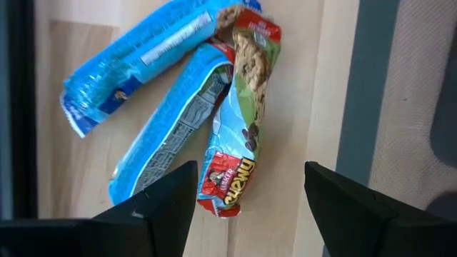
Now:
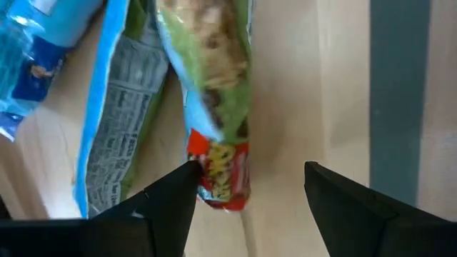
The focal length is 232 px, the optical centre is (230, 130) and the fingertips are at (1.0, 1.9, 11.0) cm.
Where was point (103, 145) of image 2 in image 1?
[154, 157]
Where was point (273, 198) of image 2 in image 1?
[254, 216]
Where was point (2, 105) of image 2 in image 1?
[89, 112]
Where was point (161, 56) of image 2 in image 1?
[209, 107]
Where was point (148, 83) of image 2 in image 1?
[195, 122]
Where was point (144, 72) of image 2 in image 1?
[195, 114]
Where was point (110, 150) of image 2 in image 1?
[156, 162]
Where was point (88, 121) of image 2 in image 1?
[153, 138]
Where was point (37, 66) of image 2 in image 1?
[120, 92]
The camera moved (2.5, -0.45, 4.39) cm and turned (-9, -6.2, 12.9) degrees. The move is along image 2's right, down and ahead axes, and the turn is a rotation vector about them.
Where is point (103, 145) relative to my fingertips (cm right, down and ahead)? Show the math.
In image 1: (154, 157)
Lens distortion: small
Corrected for the turn = (154, 157) rotated by (9, 6.2, -12.9) degrees = (185, 133)
Disparity in x = 185 - 103 = 82 px
Pixels from centre = 185 - 230 = -45 px
Depth = (focal length * move right - pixels from centre * move ahead) / disparity = (232 * 2.5 - (-45) * 4.39) / 82 = (580 - (-197.55)) / 82 = 777.55 / 82 = 9.5 cm
Right of the camera = (x - centre x) * depth / focal length = (103 - 230) * 9.5 / 232 = -5.2 cm
Down from the camera = (y - centre y) * depth / focal length = (145 - 130) * 9.5 / 232 = 0.6 cm
From the fingertips = (right, down, depth) - fingertips = (-5.2, 0.6, 9.5) - (1.0, 1.9, 11.0) = (-6.2, -1.3, -1.5) cm
Between the fingers? no
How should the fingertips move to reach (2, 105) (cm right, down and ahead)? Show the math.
In image 1: (89, 112)
Lens distortion: small
Corrected for the turn = (89, 112) rotated by (9, 6.2, -12.9) degrees = (115, 105)
Disparity in x = 115 - 2 = 113 px
Pixels from centre = 115 - 230 = -115 px
Depth = (focal length * move right - pixels from centre * move ahead) / disparity = (232 * 2.5 - (-115) * 4.39) / 113 = (580 - (-504.85)) / 113 = 1084.85 / 113 = 9.6 cm
Right of the camera = (x - centre x) * depth / focal length = (2 - 230) * 9.6 / 232 = -9.4 cm
Down from the camera = (y - centre y) * depth / focal length = (105 - 130) * 9.6 / 232 = -1.0 cm
From the fingertips = (right, down, depth) - fingertips = (-9.4, -1.0, 9.6) - (1.0, 1.9, 11.0) = (-10.4, -2.9, -1.4) cm
Between the fingers? no
